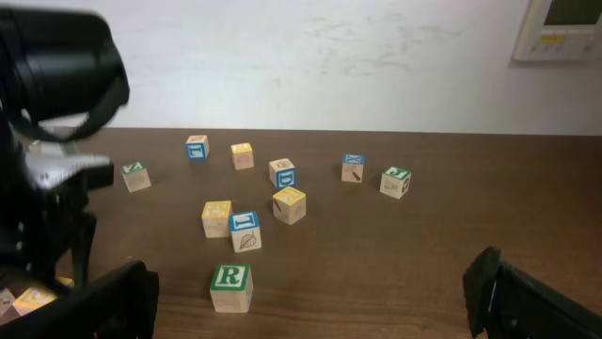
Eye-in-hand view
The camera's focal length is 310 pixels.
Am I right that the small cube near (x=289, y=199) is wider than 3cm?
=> yes
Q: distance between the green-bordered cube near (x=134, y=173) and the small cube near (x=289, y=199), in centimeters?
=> 23.5
